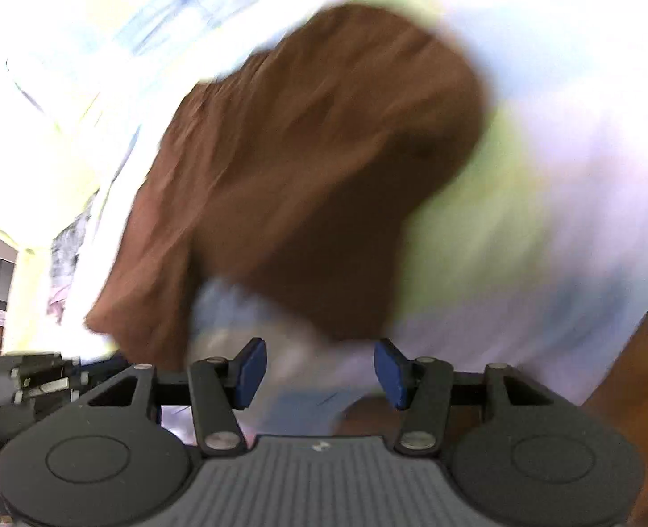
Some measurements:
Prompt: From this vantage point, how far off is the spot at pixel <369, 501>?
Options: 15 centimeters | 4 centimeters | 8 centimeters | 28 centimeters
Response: 4 centimeters

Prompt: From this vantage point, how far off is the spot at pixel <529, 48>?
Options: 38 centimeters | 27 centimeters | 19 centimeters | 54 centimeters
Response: 19 centimeters

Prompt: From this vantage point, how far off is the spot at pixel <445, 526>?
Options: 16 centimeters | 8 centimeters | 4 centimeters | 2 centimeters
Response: 4 centimeters

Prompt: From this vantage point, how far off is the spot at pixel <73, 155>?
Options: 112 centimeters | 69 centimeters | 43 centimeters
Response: 69 centimeters

